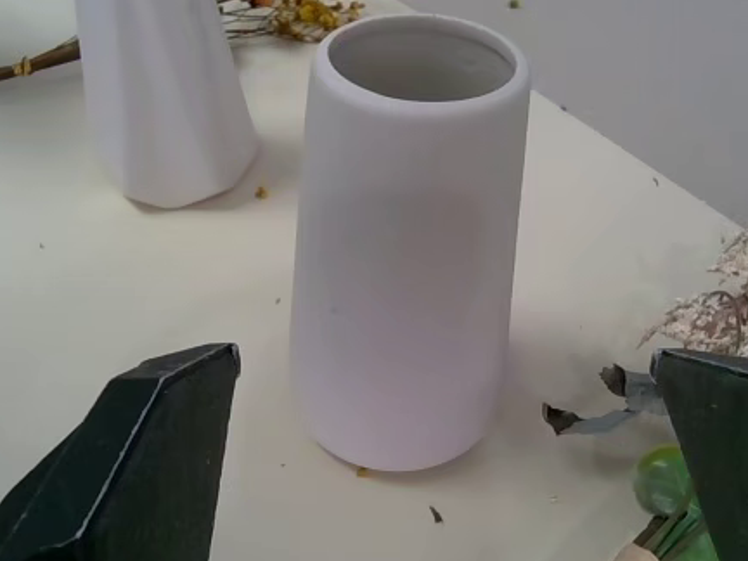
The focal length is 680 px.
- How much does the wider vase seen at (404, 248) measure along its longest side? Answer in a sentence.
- It comes to about 14.6 cm.
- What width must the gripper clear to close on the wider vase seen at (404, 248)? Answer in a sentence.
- My estimate is 6.6 cm.
